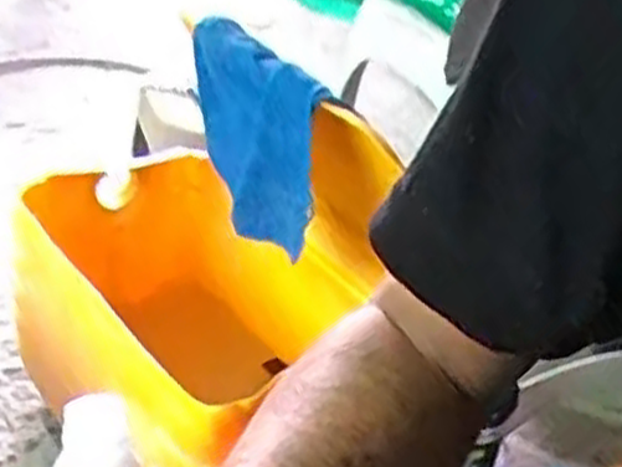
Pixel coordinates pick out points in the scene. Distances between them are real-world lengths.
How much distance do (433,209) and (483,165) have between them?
27mm

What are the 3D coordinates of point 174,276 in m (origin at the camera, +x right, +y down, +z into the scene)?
(-0.147, 0.046, 1.026)

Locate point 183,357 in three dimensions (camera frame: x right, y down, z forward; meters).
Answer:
(-0.140, 0.135, 1.040)

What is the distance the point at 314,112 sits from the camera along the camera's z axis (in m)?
0.694

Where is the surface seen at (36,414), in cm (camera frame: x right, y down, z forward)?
(-28.8, 19.0, 99.1)

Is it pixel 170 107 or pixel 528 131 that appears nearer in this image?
pixel 528 131

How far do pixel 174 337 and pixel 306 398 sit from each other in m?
0.680

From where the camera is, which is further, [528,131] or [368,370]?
[368,370]

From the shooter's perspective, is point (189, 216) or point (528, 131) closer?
point (528, 131)

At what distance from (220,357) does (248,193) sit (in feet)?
1.200

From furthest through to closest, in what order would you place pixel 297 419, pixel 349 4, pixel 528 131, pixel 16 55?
1. pixel 16 55
2. pixel 349 4
3. pixel 297 419
4. pixel 528 131

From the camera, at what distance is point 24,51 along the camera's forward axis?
1.767 metres

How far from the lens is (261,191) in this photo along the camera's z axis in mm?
736

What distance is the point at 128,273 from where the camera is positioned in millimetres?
991

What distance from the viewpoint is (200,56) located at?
0.779 m

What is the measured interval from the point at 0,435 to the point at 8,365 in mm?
99

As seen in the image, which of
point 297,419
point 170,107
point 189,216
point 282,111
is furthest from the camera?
point 170,107

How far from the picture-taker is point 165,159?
98.3 centimetres

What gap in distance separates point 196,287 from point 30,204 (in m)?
0.224

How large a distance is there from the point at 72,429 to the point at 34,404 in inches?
18.37

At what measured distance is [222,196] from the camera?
1.035 metres

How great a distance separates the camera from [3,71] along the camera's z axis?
1.668 metres

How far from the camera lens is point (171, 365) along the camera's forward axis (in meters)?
1.033
